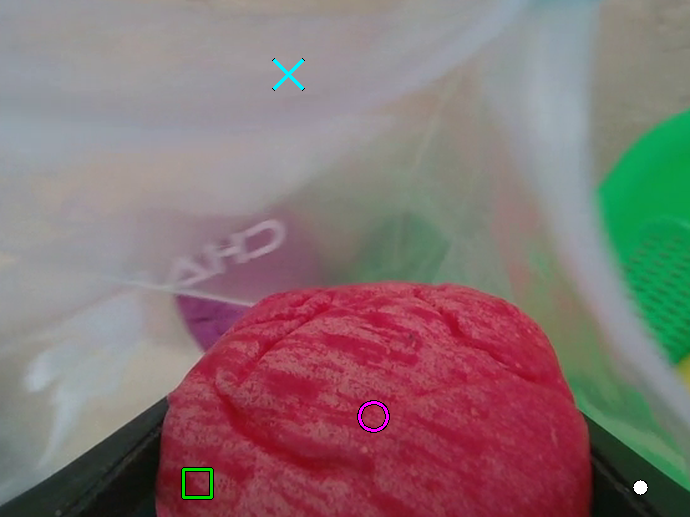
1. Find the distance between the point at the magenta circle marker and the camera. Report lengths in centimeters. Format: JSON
{"estimate_cm": 7.1}
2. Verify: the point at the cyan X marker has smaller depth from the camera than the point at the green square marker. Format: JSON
{"estimate": false}
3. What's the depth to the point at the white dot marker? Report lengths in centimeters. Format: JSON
{"estimate_cm": 6.3}
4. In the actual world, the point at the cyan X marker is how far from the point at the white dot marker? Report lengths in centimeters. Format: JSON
{"estimate_cm": 37.0}
